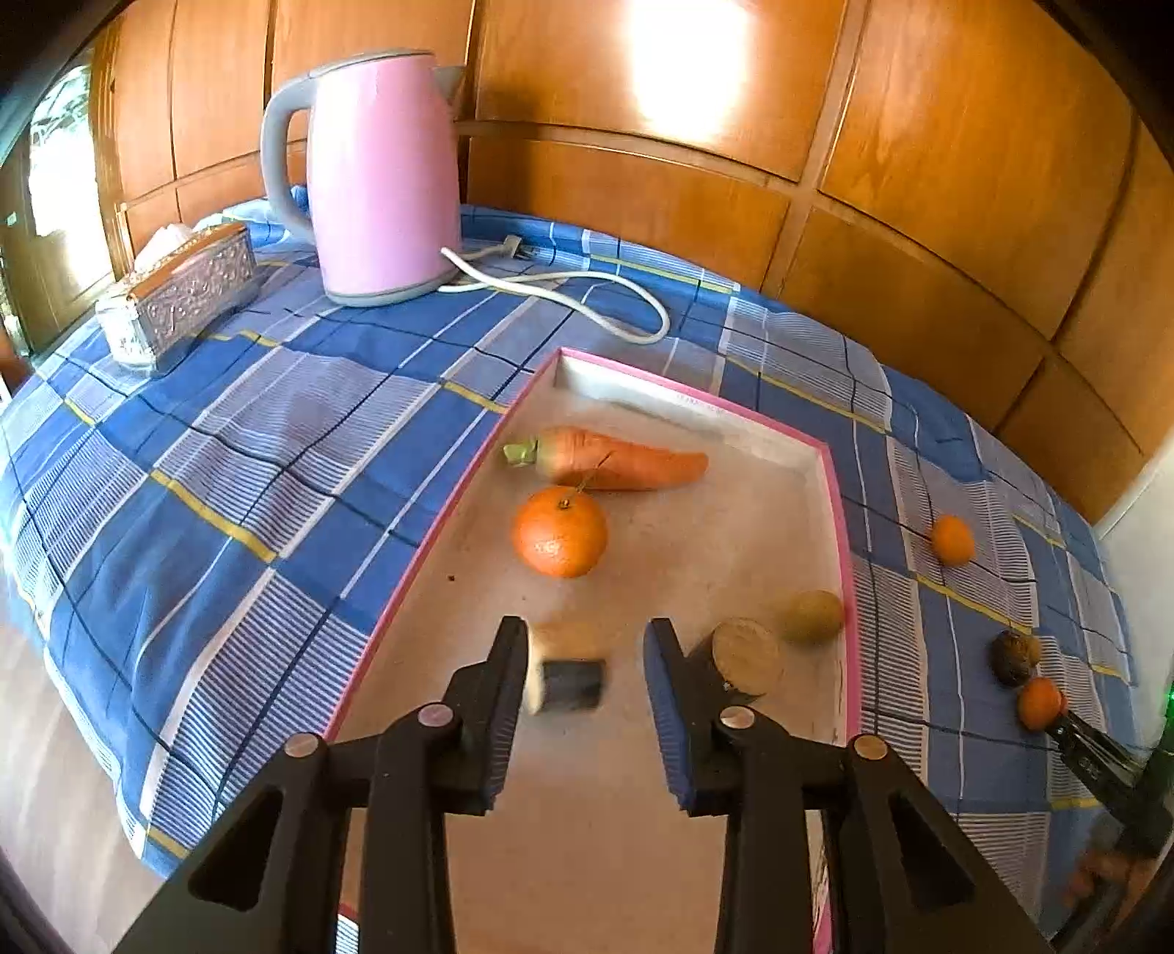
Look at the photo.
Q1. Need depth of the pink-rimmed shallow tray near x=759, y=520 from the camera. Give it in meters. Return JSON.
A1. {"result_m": 0.242}

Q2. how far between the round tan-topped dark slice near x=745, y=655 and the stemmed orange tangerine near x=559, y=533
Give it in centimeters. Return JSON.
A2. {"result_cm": 8.7}

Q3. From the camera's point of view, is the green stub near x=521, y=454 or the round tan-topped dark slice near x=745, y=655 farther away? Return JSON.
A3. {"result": "green stub"}

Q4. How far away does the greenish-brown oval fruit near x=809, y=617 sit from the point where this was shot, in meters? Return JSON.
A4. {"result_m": 0.183}

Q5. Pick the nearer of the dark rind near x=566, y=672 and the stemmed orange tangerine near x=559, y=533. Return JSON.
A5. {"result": "dark rind"}

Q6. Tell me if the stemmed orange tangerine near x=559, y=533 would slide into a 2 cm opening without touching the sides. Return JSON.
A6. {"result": false}

